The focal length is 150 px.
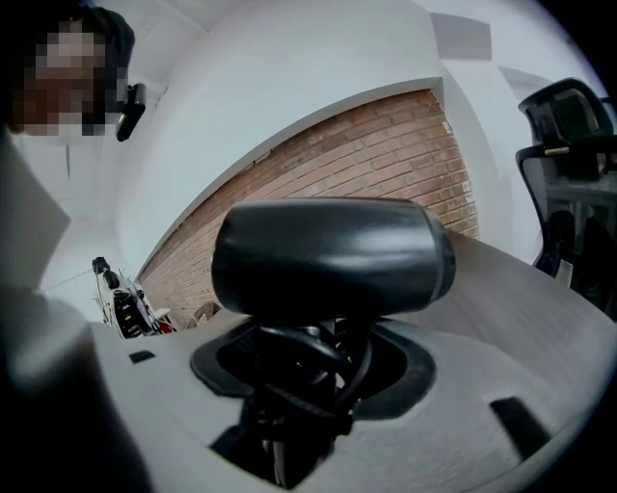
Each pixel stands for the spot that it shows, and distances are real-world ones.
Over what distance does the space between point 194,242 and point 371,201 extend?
4.692 ft

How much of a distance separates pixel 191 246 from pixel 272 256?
1465mm

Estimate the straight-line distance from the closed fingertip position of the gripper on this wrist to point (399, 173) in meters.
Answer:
0.725

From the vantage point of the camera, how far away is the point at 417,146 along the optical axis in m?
0.507

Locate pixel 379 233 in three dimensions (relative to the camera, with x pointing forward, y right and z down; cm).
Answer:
(7.0, 3.6, -0.4)

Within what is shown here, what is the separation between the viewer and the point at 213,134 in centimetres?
61.8

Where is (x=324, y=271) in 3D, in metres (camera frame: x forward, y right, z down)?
(0.069, 0.007, 0.015)

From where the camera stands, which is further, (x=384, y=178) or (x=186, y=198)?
(x=186, y=198)

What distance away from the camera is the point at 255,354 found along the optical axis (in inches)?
2.98

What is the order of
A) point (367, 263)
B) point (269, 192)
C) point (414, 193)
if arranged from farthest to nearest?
point (269, 192)
point (414, 193)
point (367, 263)

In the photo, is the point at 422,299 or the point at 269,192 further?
the point at 269,192

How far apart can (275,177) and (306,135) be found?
10.77 inches

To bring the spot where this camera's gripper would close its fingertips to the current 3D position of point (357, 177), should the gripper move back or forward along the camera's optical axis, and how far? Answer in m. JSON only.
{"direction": "forward", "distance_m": 0.523}

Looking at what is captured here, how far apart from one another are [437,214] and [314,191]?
619 mm

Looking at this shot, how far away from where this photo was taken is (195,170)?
28.12 inches

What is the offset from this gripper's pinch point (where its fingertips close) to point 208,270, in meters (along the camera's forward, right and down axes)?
(0.988, -0.859, 0.199)

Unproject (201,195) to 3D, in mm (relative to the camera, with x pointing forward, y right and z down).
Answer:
(792, -693, -293)

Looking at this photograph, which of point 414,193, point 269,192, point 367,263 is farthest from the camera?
point 269,192

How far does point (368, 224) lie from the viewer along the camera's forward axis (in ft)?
0.236

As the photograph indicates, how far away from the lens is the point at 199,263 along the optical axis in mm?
1117

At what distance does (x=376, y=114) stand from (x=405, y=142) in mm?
195

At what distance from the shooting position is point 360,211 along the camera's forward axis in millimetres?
76

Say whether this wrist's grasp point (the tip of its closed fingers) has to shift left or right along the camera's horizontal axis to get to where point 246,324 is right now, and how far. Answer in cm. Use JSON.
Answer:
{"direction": "left", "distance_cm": 3.1}

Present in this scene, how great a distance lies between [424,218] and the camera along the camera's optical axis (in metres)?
0.072

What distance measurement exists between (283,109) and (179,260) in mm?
1640

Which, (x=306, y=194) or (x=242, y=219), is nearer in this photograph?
(x=242, y=219)

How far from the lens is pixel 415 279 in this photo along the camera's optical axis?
0.067m
